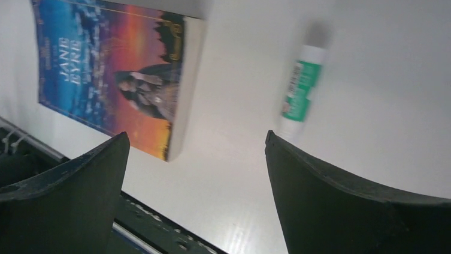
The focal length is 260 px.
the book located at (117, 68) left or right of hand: left
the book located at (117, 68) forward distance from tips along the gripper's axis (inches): 4.8
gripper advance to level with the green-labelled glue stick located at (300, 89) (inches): 2.7
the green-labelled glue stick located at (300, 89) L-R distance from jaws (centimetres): right 8.7
